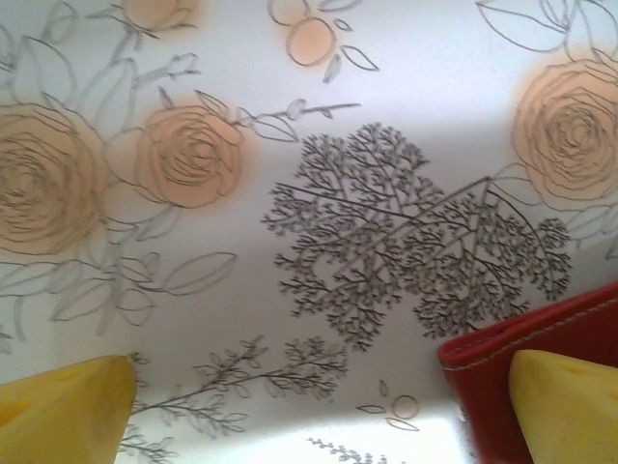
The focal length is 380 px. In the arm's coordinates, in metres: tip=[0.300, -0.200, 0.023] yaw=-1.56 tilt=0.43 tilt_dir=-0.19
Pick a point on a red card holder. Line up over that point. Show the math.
Red card holder: at (575, 328)
Spot straight below the gripper: (316, 357)
Offset right in the picture: about 0.066 m
Offset up in the picture: about 0.009 m
Picture right, in the arm's axes = (cos(yaw), sin(yaw)) = (cos(-1.56), sin(-1.56)) = (0.011, -1.000)
Picture up, in the arm's axes = (-sin(yaw), cos(yaw)) = (1.000, 0.011)
Move = offset right * picture right + offset up * picture up = 0.066 * (0.011, -1.000) + 0.009 * (1.000, 0.011) = (0.010, -0.066) m
Goal = tip + move = (0.300, -0.200) + (0.010, -0.066) = (0.310, -0.266) m
Distance to move = sqrt(0.010^2 + (-0.066)^2) = 0.067 m
Lined up before the move (within 0.02 m)? 0.067 >= 0.02, so no
